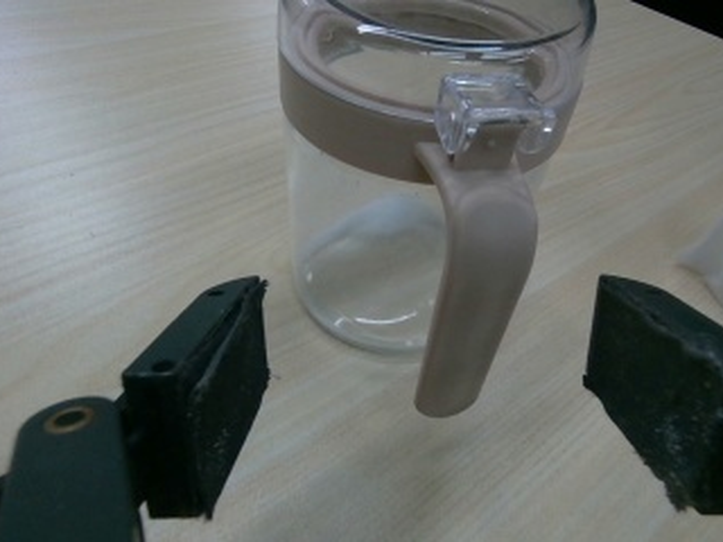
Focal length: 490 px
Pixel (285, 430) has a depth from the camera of 15 cm.
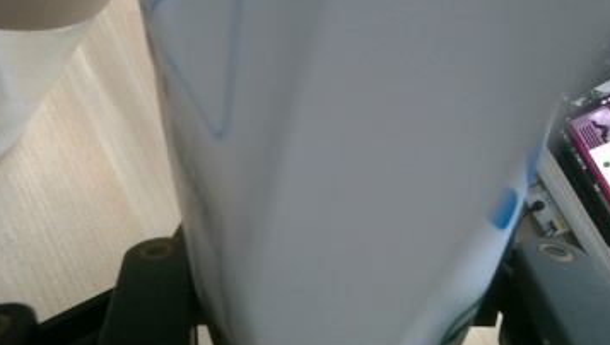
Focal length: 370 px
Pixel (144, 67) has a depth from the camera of 20 cm.
